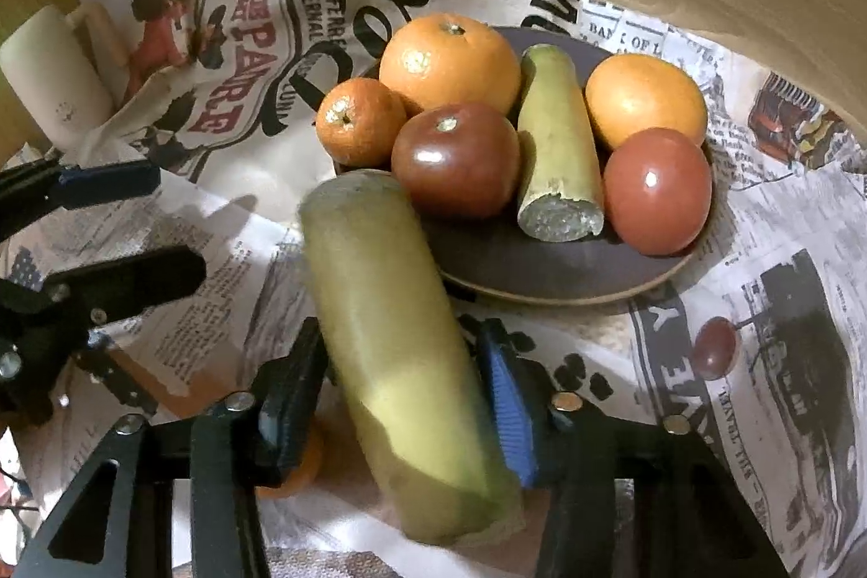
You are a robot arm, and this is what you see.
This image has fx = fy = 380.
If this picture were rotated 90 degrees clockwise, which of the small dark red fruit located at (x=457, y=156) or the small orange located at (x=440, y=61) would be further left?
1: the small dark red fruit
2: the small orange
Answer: 1
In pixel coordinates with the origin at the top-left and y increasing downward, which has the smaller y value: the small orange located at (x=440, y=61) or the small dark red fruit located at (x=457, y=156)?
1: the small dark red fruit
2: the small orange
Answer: 2
